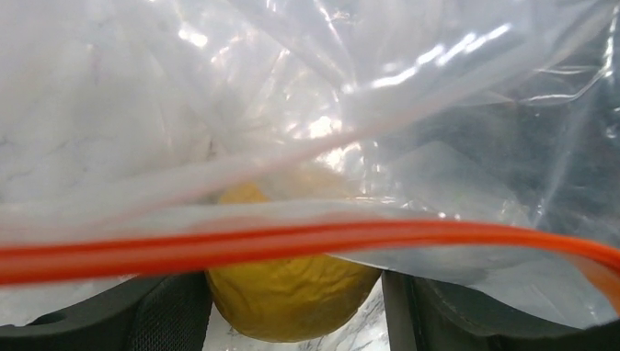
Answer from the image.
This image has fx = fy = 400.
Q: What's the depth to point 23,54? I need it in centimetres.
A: ~11.1 cm
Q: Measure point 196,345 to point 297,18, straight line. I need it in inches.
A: ~4.6 in
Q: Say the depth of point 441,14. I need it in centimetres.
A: ~18.3 cm
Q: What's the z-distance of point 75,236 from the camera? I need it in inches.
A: ~4.9 in
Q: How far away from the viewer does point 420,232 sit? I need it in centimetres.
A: ~15.3 cm
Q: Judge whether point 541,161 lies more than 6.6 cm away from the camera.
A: yes
